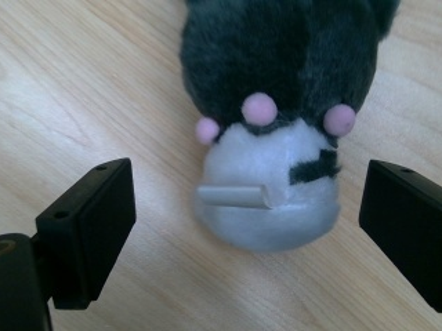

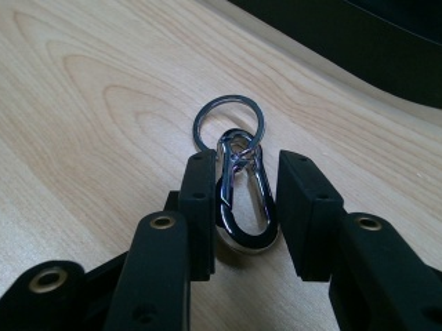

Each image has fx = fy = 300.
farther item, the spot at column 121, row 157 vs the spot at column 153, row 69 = the spot at column 153, row 69
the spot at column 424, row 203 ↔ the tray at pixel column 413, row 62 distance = 6.2 cm
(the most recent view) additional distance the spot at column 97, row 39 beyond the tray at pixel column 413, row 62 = 2.2 cm
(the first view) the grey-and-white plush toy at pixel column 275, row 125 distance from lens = 9.4 cm
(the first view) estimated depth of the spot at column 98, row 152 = 14.0 cm
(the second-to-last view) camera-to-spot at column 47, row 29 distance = 13.3 cm
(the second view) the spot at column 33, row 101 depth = 13.0 cm
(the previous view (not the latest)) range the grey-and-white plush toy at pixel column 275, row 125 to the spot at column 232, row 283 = 9.1 cm
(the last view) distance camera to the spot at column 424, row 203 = 11.8 cm
